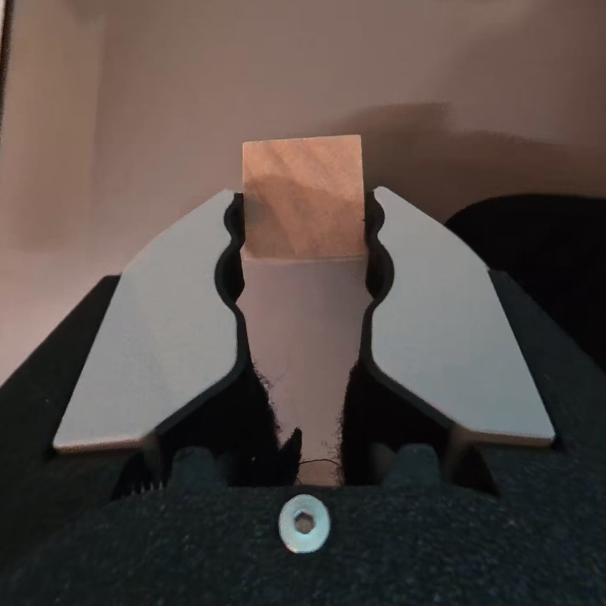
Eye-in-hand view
Between the spot at (593, 205) and the spot at (301, 150), how far is it?
[A] 7.8 inches [B] 5.3 inches [C] 11.4 inches
[B] 5.3 inches
Quick one: the spot at (28, 174) or the spot at (259, 233), which is farther out from the camera?
[A] the spot at (259, 233) [B] the spot at (28, 174)
[B] the spot at (28, 174)
Compute the depth of the spot at (593, 205) in camera coordinates.
[A] 7.1 inches [B] 4.0 inches [C] 2.3 inches [D] 12.7 inches
[A] 7.1 inches
How far is the spot at (28, 174) away from the spot at (485, 148)?
[A] 4.9 inches [B] 8.9 inches
[B] 8.9 inches
How far is the spot at (48, 239) located from the spot at (259, 233)?
[A] 1.3 inches [B] 3.5 inches [C] 5.7 inches [D] 2.2 inches
[C] 5.7 inches
